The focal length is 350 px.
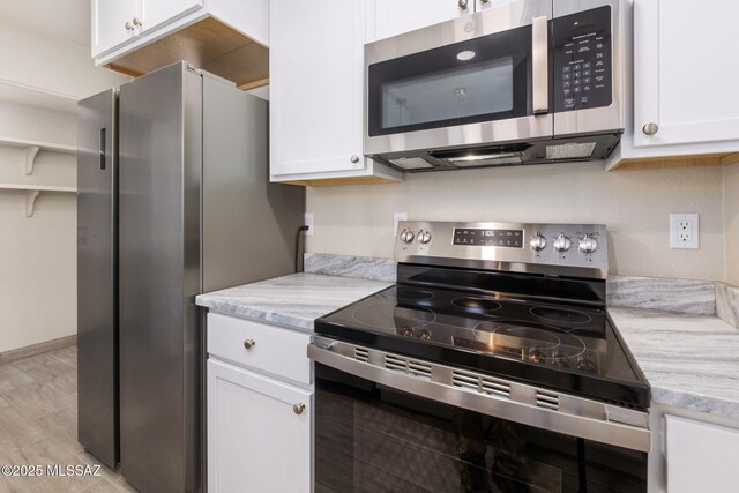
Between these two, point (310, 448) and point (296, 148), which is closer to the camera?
point (310, 448)

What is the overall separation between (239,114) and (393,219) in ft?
2.80

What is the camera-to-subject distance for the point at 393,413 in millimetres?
913

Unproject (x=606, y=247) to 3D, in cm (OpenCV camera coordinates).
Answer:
(82, 0, 120)

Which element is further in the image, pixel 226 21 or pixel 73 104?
pixel 73 104

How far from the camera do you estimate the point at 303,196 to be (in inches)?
77.1

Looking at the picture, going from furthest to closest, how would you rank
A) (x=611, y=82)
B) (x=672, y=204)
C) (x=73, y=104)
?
(x=73, y=104)
(x=672, y=204)
(x=611, y=82)

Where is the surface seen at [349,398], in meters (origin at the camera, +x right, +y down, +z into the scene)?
(-0.06, 0.44, 1.00)

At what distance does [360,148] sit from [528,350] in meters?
0.95

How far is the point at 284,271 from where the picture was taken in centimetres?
185

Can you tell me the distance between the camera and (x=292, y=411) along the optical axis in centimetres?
114

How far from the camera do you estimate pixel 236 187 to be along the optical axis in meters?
1.54

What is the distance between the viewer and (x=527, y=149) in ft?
3.91

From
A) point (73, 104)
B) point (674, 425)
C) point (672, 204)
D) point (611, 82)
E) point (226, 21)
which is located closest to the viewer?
point (674, 425)

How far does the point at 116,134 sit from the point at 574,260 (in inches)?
78.0

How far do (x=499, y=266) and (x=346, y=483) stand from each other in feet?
2.95

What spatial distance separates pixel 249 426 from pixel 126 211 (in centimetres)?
106

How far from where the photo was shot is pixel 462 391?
0.79 meters

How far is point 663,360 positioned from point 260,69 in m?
2.18

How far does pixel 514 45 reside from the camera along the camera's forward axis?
3.50 feet

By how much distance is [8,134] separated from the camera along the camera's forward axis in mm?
2865

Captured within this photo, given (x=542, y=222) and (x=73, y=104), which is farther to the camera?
(x=73, y=104)

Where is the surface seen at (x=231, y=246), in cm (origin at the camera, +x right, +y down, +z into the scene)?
(-61, 0, 153)
